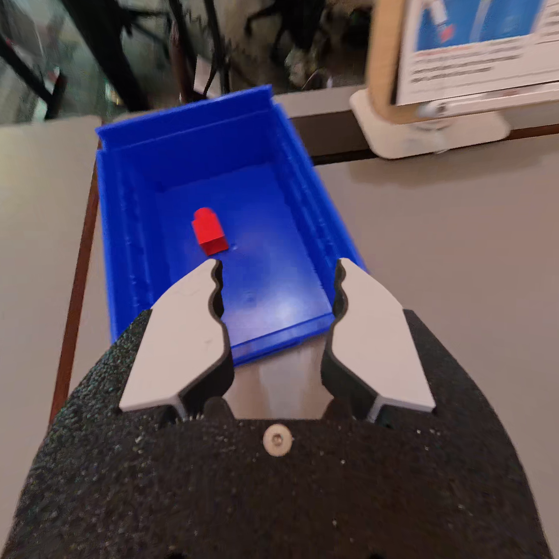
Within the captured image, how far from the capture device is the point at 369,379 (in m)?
0.065

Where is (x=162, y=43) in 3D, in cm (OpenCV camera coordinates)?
(-83.1, -168.4, 167.2)

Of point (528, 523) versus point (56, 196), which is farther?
point (56, 196)

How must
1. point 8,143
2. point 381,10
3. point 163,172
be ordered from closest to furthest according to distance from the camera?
1. point 381,10
2. point 163,172
3. point 8,143

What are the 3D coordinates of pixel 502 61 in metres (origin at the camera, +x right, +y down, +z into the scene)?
(0.235, -0.230, 0.248)

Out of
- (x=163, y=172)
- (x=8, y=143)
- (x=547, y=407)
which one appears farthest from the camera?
(x=8, y=143)

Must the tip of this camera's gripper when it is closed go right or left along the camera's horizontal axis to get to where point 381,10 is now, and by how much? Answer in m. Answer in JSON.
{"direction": "right", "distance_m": 0.094}

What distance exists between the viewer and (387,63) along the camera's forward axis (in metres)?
0.240

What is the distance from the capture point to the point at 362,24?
1603 millimetres

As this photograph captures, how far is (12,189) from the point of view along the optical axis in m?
0.367

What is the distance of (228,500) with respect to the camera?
41 millimetres

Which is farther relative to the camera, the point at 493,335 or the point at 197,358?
the point at 493,335

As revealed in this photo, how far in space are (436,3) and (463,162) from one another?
0.220 metres

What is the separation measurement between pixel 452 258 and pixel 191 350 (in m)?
0.352

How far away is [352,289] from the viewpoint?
99 mm

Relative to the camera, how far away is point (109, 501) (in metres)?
0.041

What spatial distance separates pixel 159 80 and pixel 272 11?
93.0 centimetres

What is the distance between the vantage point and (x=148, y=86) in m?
1.606

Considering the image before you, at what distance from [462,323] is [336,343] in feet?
0.948

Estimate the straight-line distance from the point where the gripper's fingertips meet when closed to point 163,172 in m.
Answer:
0.292

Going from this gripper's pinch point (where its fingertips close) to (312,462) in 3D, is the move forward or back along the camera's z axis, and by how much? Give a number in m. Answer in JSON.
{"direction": "back", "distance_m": 0.097}

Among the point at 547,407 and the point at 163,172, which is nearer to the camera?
the point at 547,407

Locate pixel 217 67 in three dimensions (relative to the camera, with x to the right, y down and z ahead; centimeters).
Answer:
(-31.6, -109.0, 120.3)

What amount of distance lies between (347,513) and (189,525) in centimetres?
2.6

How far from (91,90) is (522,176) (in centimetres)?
241.0

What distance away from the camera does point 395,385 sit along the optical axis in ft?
0.208

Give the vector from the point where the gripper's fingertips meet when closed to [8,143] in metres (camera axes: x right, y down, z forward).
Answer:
(-0.466, -0.223, 0.260)
